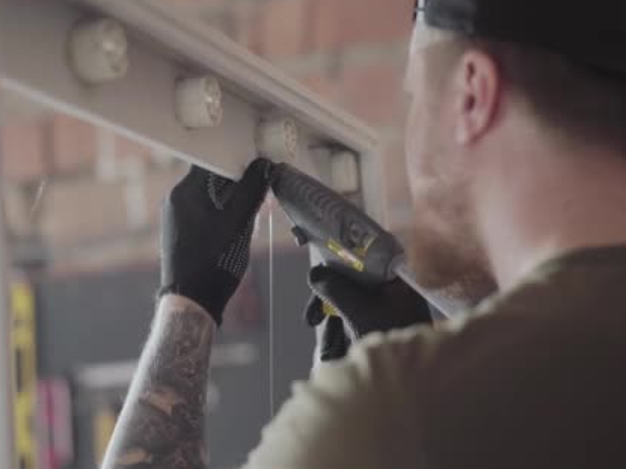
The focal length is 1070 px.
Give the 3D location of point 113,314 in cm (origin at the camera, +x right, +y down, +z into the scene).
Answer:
(-37, 15, 200)

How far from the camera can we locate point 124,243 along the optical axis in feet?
7.08

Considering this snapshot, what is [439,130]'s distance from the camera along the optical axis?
77 centimetres

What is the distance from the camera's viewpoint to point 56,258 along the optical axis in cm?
220

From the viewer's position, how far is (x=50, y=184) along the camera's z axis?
2197mm

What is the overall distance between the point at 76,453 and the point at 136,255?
15.9 inches

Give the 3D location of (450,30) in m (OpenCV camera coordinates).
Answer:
(0.09, -0.14, 0.73)

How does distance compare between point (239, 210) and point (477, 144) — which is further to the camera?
point (239, 210)

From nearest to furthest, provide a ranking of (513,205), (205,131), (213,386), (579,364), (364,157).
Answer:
(579,364) < (513,205) < (205,131) < (364,157) < (213,386)

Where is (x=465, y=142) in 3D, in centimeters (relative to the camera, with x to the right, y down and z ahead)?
(11, -6, 74)

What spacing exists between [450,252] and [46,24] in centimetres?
33

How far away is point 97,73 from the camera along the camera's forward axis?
2.26ft

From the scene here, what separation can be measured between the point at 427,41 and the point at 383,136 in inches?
47.8

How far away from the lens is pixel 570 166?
0.69 meters

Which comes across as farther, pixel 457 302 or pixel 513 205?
pixel 457 302

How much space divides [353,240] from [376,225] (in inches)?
0.9

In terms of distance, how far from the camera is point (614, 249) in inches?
25.1

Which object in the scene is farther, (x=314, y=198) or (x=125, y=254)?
(x=125, y=254)

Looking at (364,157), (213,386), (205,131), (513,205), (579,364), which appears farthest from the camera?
(213,386)

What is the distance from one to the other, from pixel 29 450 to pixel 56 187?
54 centimetres

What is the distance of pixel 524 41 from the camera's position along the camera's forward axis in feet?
2.27

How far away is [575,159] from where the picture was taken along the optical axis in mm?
688

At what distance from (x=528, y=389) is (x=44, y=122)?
1.81m
